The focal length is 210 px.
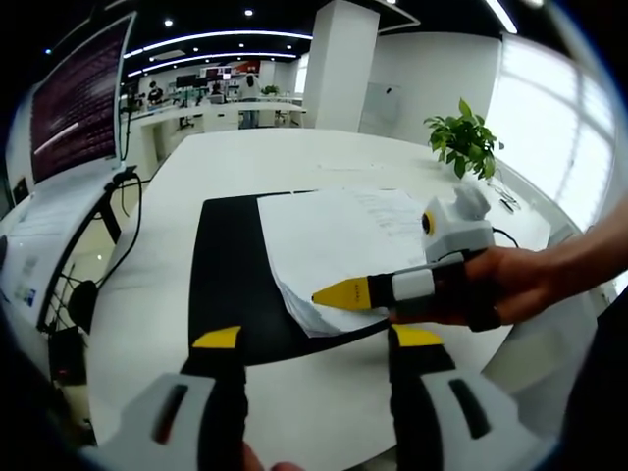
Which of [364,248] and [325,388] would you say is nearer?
[325,388]

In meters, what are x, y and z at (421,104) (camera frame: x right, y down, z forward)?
(1.490, -1.859, 2.225)

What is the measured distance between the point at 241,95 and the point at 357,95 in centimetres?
251.4

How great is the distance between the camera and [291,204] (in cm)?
39.1

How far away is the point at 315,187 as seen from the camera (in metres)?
0.464

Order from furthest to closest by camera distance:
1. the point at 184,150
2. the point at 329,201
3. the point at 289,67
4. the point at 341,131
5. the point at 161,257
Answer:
the point at 289,67
the point at 341,131
the point at 184,150
the point at 329,201
the point at 161,257

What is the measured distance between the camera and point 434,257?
7.51 inches

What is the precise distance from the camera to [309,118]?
106.29 inches

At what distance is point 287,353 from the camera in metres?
0.183

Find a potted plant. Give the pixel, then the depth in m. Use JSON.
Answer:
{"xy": [466, 142], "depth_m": 0.657}

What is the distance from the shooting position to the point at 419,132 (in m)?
2.438

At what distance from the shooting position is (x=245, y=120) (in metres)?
3.912

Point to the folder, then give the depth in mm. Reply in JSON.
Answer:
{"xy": [231, 285], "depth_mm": 237}

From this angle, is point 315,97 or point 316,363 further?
point 315,97

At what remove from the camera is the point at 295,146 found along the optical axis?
0.716 metres

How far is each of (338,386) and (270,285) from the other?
144 mm

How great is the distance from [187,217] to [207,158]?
334 mm

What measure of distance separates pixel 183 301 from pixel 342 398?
208mm

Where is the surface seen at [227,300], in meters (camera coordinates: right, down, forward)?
(-0.105, 0.077, 0.219)
